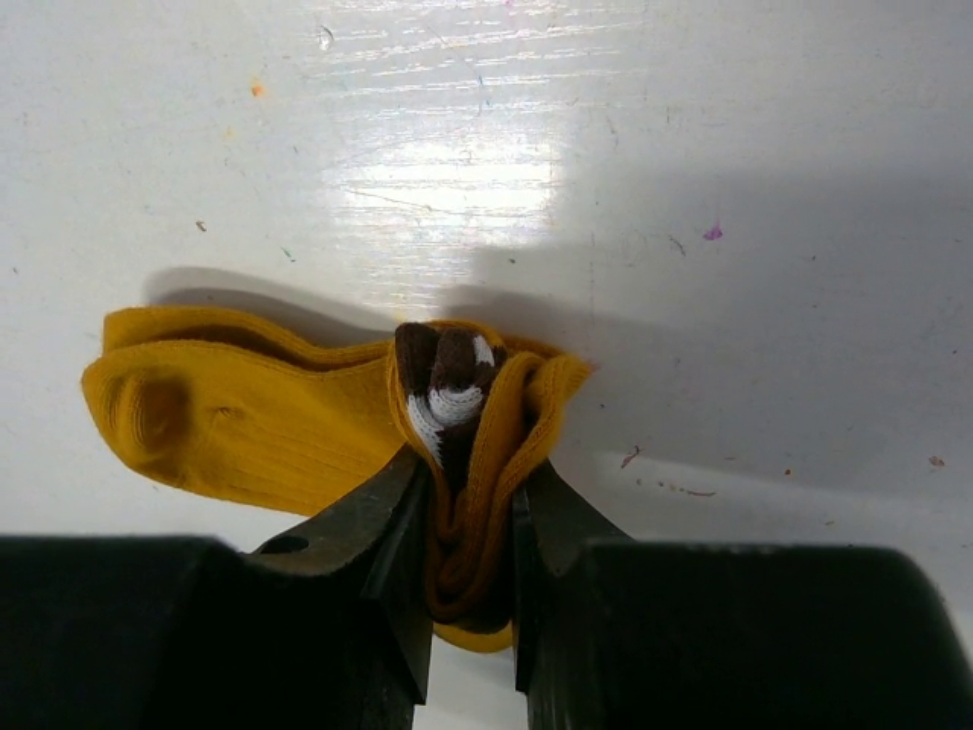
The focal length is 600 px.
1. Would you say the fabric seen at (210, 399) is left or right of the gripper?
left
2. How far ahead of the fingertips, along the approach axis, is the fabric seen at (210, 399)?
2.4 cm
